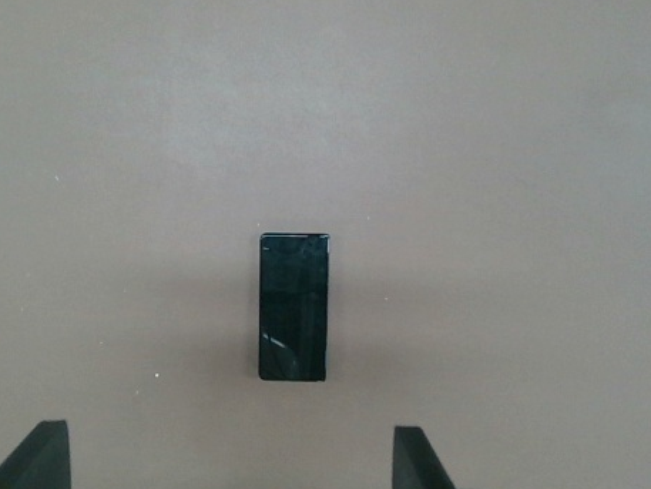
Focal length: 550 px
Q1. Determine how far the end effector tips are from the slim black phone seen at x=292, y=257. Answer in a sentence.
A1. Measured from the fingertips, the slim black phone seen at x=292, y=257 is 0.412 m away.

